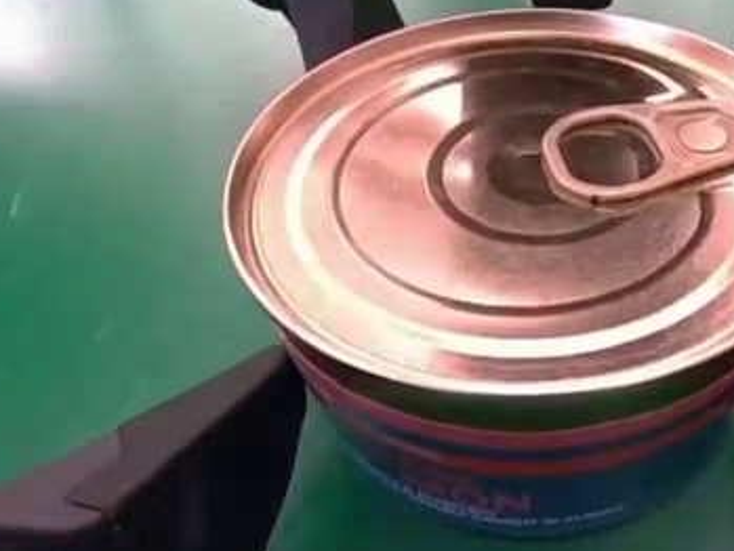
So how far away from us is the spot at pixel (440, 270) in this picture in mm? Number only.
82
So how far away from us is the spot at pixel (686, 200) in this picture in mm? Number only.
81
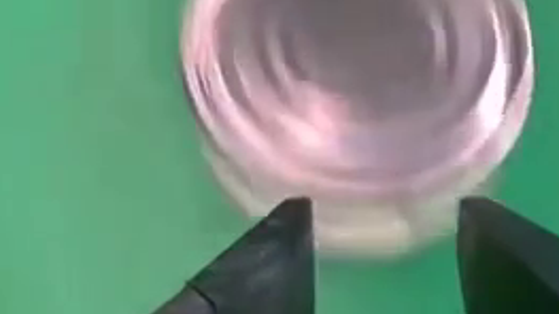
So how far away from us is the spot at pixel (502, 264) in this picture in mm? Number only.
84
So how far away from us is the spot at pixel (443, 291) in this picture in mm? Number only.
173
